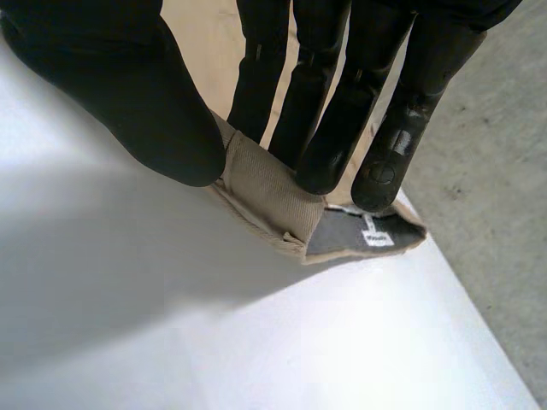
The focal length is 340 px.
[request] Distance of the spot at column 248, row 288 from the lens? Report lengths in cm. Just the number.
[reply] 18.9
[request] Taking 30cm as the threshold, is the spot at column 144, row 313 beyond it from the camera? (yes/no)
[reply] no
[request] Depth reading at the spot at column 200, row 313? Report lengths in cm. Just the number.
[reply] 15.8
[request] Camera-to-spot at column 98, row 307 range? Report lengths in cm. Just the number.
[reply] 12.5
[request] Looking at this photo, what's the depth of the spot at column 484, row 72? Report lengths in cm. Just the number.
[reply] 52.9
[request] depth from camera for the spot at column 44, row 323
Report lengths in cm. Just the number.
[reply] 11.0
[request] How far is the spot at column 259, row 322 from me, looking through this camera? Report lengths in cm. Just the number.
[reply] 18.2
